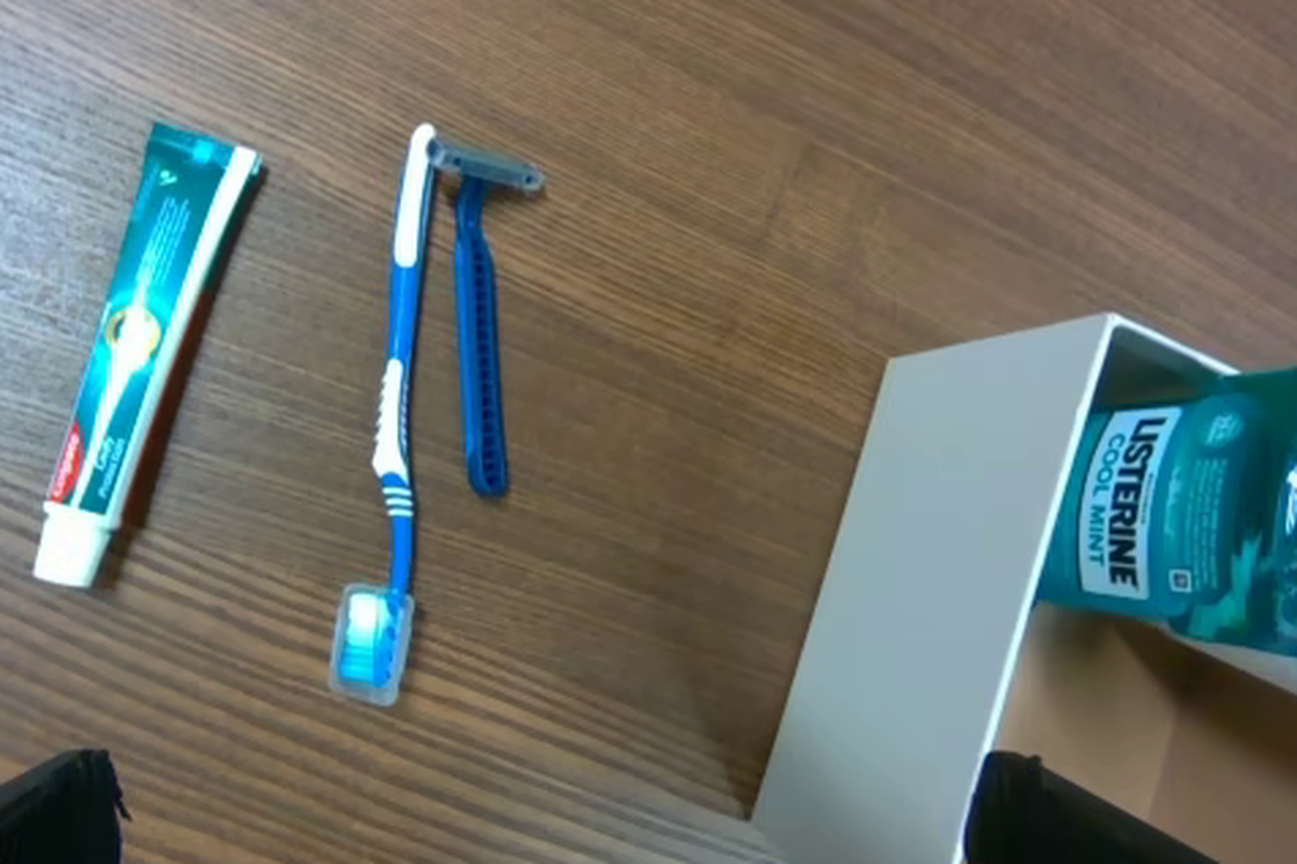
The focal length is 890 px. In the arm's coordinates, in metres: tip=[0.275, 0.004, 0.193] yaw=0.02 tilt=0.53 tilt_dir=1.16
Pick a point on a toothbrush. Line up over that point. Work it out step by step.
Toothbrush: pixel (374, 617)
Where the gripper would land: (401, 599)
Gap right in the image ≈ -0.009 m
Gap up in the image ≈ -0.006 m
Image right, in the arm's axes = (cos(yaw), sin(yaw)) = (cos(0.02), sin(0.02)) = (1.000, 0.020)
Image up, in the arm's axes = (-sin(yaw), cos(yaw)) = (-0.020, 1.000)
Move = gap right · image right + gap up · image up = -0.009 · (1.000, 0.020) + (-0.006) · (-0.020, 1.000) = (-0.009, -0.006) m
New position = tip + move = (0.275, 0.004) + (-0.009, -0.006) = (0.266, -0.002) m
Length of the move = √((-0.009)² + (-0.006)²) = 0.011 m
Lined up before moving (within 0.02 m)? 0.011 < 0.02, so yes
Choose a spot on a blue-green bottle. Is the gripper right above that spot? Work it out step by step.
Blue-green bottle: pixel (1230, 530)
Where the gripper would land: (401, 599)
Gap right in the image ≈ 0.201 m
Gap up in the image ≈ 0.025 m
Image right, in the arm's axes = (cos(yaw), sin(yaw)) = (cos(0.02), sin(0.02)) = (1.000, 0.020)
Image up, in the arm's axes = (-sin(yaw), cos(yaw)) = (-0.020, 1.000)
Move = gap right · image right + gap up · image up = 0.201 · (1.000, 0.020) + 0.025 · (-0.020, 1.000) = (0.201, 0.029) m
New position = tip + move = (0.275, 0.004) + (0.201, 0.029) = (0.476, 0.033) m
Length of the move = √(0.201² + 0.029²) = 0.203 m
Lined up (within 0.02 m)? 0.203 ≥ 0.02, so no
